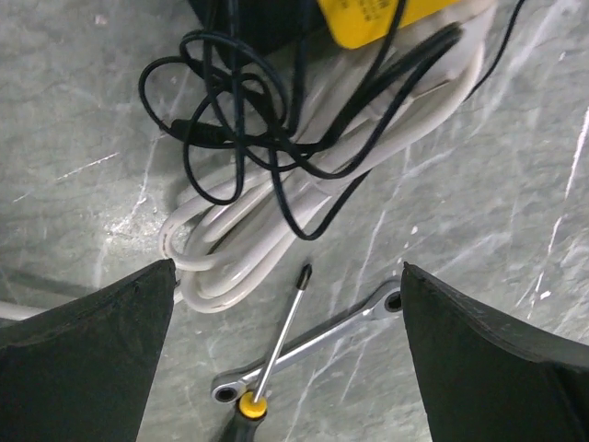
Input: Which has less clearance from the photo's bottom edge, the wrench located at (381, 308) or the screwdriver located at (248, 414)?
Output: The screwdriver
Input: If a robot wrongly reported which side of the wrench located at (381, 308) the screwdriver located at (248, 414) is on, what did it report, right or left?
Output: Right
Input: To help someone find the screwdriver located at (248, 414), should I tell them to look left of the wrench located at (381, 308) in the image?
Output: Yes
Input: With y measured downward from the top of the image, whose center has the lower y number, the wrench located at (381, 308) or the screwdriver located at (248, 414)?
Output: The wrench
